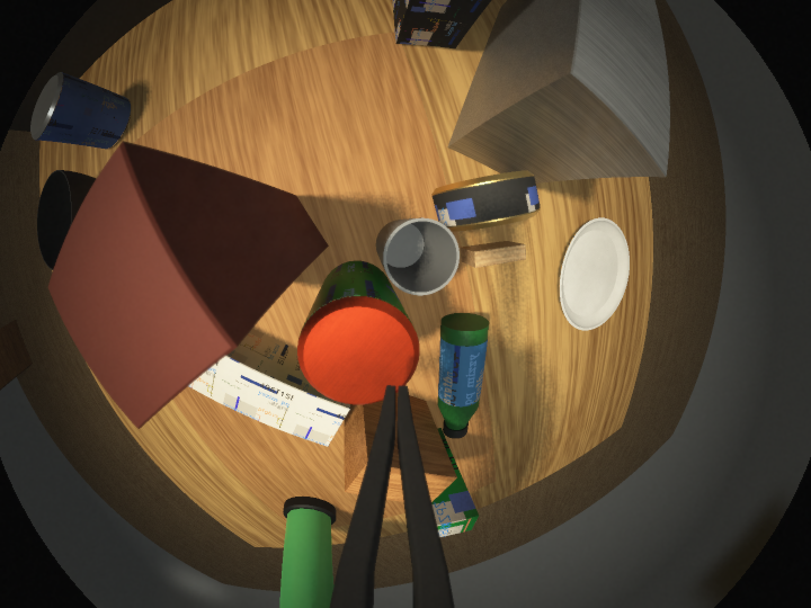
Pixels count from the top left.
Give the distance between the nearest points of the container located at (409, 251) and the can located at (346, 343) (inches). 0.2 inches.
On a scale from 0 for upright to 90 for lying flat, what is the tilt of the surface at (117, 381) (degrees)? 90 degrees.
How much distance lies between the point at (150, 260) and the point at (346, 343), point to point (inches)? 4.0 inches.
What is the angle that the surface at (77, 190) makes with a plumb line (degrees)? 3 degrees.
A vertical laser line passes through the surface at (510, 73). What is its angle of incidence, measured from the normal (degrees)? 90 degrees.
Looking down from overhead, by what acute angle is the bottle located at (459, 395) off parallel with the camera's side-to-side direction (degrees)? 89 degrees.
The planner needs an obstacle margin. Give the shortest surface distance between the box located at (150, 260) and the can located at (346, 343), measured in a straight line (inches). 0.8 inches.
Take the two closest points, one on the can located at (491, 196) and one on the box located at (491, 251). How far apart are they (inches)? 0.9 inches.
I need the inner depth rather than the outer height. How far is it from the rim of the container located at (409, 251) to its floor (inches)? 3.2 inches.
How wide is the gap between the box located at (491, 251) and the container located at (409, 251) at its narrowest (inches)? 1.3 inches.
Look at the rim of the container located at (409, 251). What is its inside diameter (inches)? 1.8 inches.
